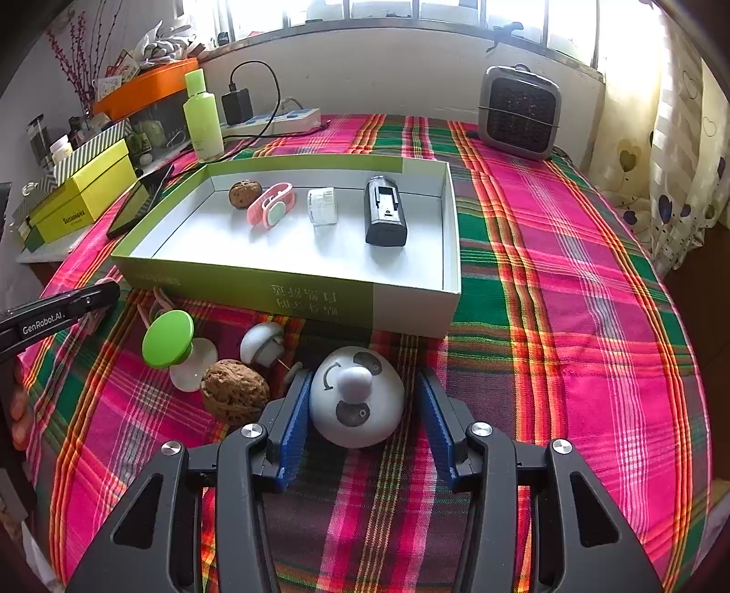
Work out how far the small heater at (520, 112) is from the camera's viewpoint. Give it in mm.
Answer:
Looks like 265 mm.
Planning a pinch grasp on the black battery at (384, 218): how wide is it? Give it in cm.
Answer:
Somewhere near 2.5 cm.
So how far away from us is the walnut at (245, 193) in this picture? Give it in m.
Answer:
Around 0.209 m.
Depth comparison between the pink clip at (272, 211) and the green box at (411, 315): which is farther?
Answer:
The pink clip lies farther out.
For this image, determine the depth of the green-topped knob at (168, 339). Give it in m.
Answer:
Somewhere near 0.110 m.
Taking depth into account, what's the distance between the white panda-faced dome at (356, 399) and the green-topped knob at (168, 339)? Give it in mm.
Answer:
Roughly 93 mm.
